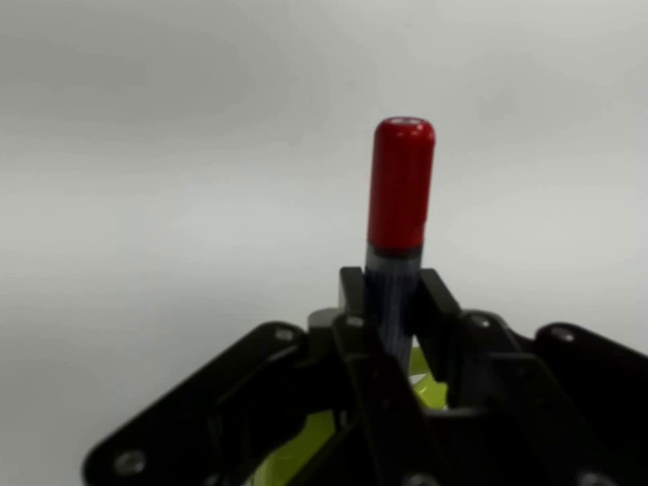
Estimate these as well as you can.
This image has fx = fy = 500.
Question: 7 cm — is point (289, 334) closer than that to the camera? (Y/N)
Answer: N.

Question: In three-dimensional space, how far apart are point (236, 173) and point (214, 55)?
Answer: Roughly 7.6 cm.

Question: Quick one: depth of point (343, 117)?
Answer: Roughly 33.2 cm.

